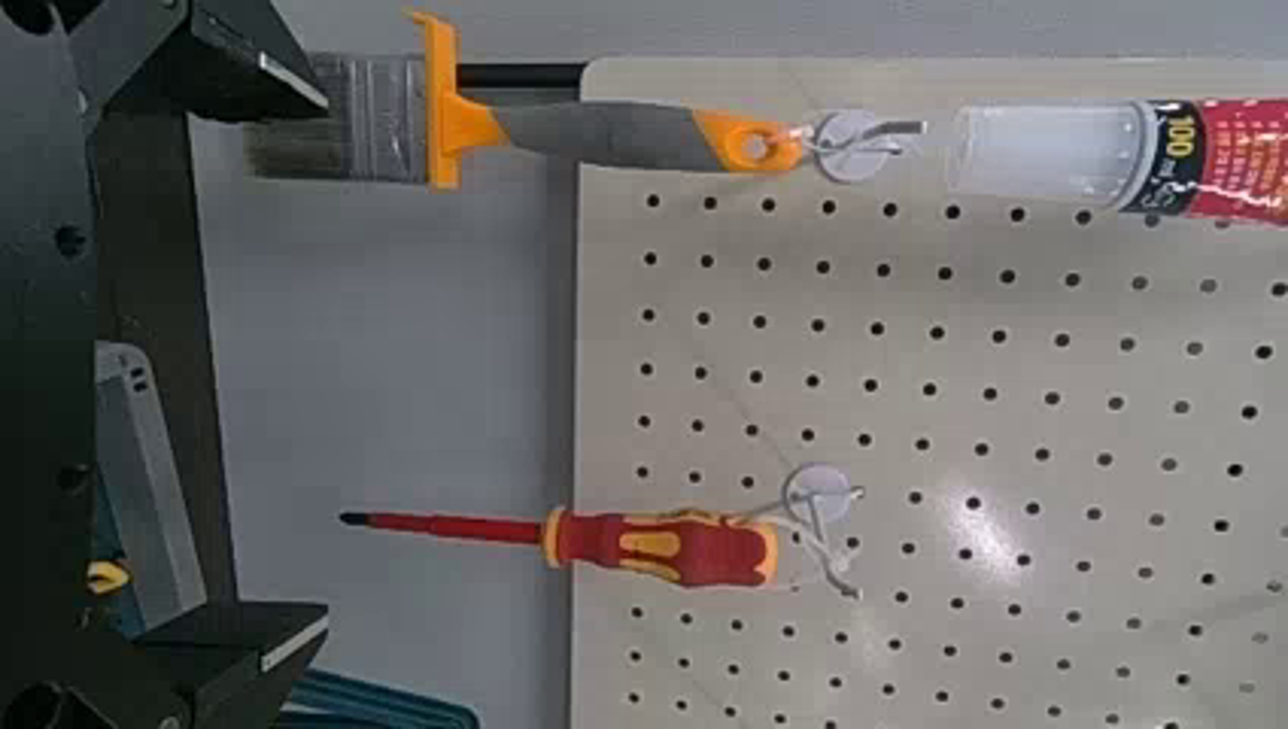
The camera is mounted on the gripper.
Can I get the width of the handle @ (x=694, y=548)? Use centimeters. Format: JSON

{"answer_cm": 2.5}

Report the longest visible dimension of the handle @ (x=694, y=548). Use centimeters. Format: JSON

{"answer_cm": 9.6}

